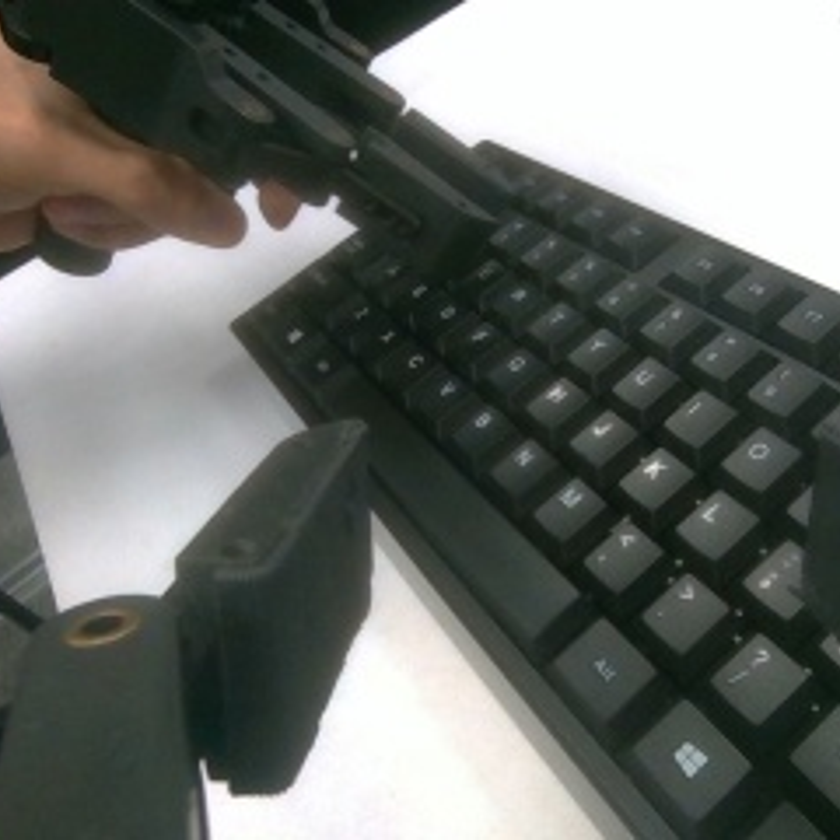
The camera sees the space bar @ 519,586 at a depth of 0.17 m.
The camera is separated from the keyboard @ 596,386 by 0.20 m.
